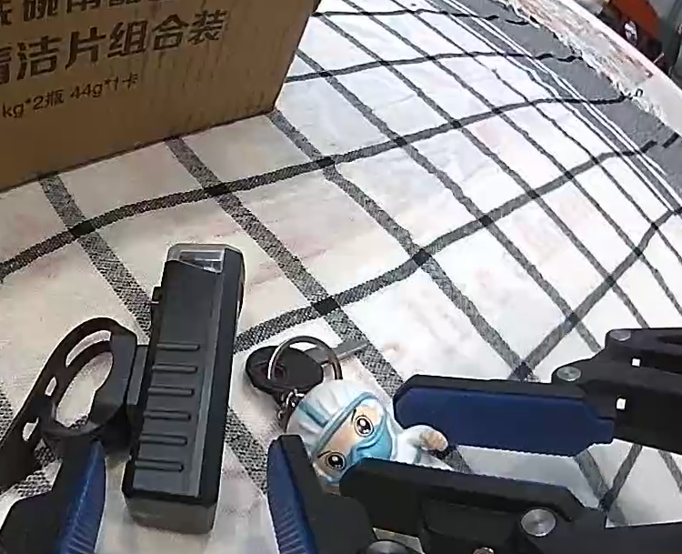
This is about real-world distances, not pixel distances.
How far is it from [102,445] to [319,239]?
11.0 cm

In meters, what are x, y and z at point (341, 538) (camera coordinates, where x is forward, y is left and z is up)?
(0.084, -0.002, -0.042)

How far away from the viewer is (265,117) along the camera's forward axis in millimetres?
236

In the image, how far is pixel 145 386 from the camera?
0.378 feet

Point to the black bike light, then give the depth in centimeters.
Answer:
[181, 393], 11.6 centimeters

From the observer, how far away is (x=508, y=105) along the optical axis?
1.145 ft

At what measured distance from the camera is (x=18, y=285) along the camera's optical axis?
0.143 metres

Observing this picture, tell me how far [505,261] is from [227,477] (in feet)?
0.503

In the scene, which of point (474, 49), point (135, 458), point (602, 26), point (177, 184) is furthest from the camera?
point (602, 26)

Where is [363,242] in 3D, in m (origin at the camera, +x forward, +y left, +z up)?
(0.208, -0.008, 0.013)

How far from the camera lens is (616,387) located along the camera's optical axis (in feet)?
0.425

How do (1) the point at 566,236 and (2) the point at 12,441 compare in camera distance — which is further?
(1) the point at 566,236

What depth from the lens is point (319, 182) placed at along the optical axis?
22.1cm

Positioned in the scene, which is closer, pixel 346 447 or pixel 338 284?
pixel 346 447

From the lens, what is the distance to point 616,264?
0.914ft

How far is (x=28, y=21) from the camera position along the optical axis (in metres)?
0.121

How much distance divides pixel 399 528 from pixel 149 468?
57 millimetres

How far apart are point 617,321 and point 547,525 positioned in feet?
0.596
